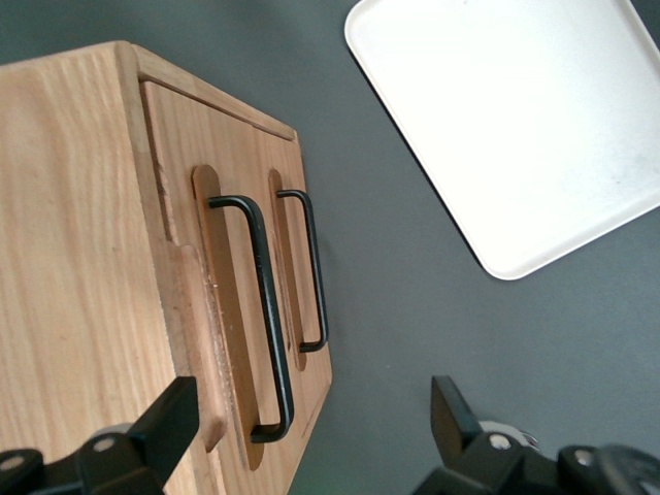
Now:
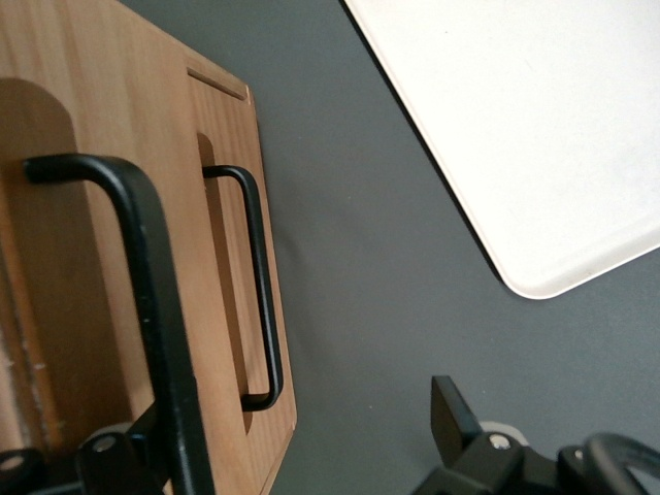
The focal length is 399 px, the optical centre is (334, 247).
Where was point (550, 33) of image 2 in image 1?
[508, 90]
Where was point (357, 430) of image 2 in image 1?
[378, 385]
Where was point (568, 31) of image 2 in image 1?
[521, 89]
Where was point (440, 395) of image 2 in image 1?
on the gripper
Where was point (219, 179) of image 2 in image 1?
[285, 199]
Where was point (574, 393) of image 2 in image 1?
[541, 351]
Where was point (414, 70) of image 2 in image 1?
[413, 117]
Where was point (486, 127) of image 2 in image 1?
[466, 156]
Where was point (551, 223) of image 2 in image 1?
[516, 224]
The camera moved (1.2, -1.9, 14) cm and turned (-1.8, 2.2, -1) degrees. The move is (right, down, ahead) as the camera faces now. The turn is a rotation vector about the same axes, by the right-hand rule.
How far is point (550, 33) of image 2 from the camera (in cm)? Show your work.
Match in image 1: (508, 90)
Lens distortion: small
Without the rotation = (508, 90) rotated by (1.8, -2.2, 1) degrees = (495, 81)
Parallax in x = 495 - 550 = -55 px
Pixels from centre = 495 - 334 = 161 px
Depth = (focal length * move right - pixels from centre * move ahead) / parallax = (399 * 1.2 - 161 * 14) / (-55) = (478.8 - 2254) / (-55) = -1775.2 / (-55) = 32.3 cm
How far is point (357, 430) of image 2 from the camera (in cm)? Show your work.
Match in image 1: (378, 385)
Lens distortion: small
Without the rotation = (378, 385) rotated by (1.8, -2.2, 1) degrees = (360, 371)
Parallax in y = 371 - 430 = -59 px
Pixels from centre = 371 - 247 = 124 px
Depth = (focal length * move down - pixels from centre * move ahead) / parallax = (399 * (-1.9) - 124 * 14) / (-59) = (-758.1 - 1736) / (-59) = -2494.1 / (-59) = 42.3 cm
